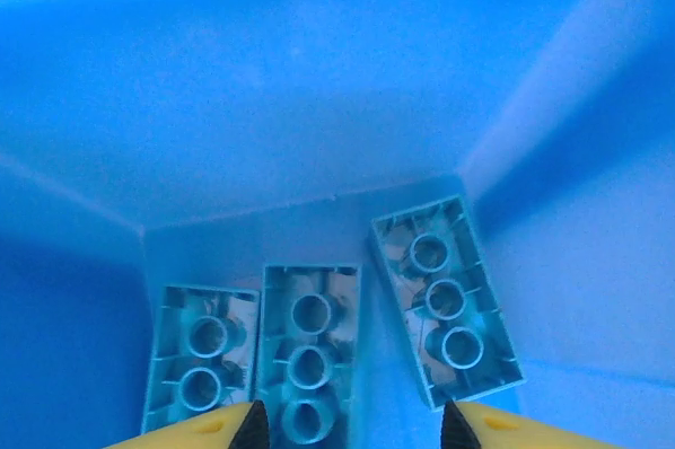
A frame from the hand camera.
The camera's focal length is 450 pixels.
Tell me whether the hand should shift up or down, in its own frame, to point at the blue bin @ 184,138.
Up
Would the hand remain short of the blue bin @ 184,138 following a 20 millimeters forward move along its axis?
Yes
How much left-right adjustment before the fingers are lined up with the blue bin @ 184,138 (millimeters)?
Left by 39 millimeters
